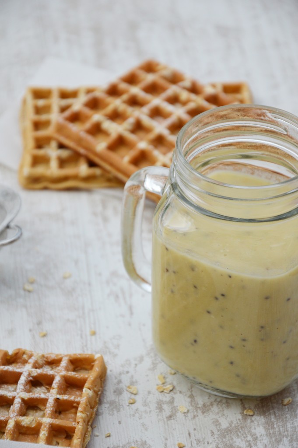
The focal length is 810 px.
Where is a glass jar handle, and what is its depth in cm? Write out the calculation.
Position in the image: (134, 221)
Opposite edges: (132, 279), (147, 166)
Size in pixels = √((147 − 132)² + (279 − 166)²) = 114 px
True size ≈ 6.4 cm
Depth = focal length × true size ÷ size in pixels = 810 × 6.4 ÷ 114 = 45.5 cm
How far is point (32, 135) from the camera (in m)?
0.581
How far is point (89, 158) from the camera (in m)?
0.571
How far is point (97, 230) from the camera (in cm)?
54.7
